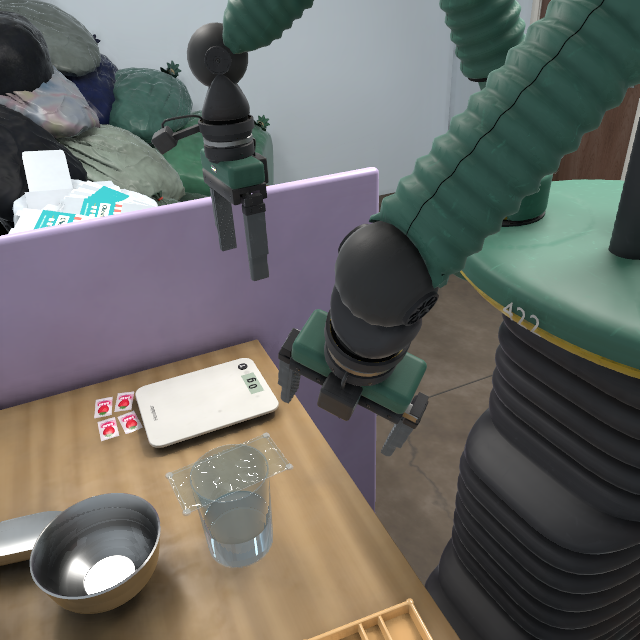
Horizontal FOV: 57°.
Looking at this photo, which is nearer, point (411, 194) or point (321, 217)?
point (411, 194)

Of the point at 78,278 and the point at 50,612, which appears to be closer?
the point at 50,612

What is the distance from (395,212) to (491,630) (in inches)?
33.25

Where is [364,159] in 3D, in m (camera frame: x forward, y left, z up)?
(4.274, -0.325, 1.170)

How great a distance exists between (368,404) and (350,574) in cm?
32.7

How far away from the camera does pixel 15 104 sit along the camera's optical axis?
2.303 metres

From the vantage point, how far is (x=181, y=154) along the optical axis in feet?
9.649

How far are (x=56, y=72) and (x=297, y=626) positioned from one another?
2612 millimetres

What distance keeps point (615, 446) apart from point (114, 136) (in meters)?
2.395

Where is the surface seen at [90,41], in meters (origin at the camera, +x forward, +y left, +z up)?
(2.982, 1.168, 1.417)

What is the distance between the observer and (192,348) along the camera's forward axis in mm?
1159

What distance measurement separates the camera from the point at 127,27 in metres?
3.266

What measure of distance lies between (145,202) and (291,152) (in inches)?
80.29

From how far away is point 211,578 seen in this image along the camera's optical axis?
29.06 inches

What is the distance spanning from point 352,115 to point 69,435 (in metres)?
3.551

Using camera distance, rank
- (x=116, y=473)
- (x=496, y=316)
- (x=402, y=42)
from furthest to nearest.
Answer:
(x=402, y=42), (x=496, y=316), (x=116, y=473)

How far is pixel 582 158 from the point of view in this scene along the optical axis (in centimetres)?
337.2

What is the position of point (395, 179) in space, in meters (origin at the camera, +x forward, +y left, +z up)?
(4.465, -0.575, 1.070)

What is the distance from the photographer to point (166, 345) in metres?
1.132

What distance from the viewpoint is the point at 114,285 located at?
1.032 metres

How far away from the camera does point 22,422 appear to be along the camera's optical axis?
1.010 meters

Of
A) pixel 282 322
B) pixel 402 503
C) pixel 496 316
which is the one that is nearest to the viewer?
pixel 282 322

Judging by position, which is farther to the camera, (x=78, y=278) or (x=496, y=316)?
(x=496, y=316)
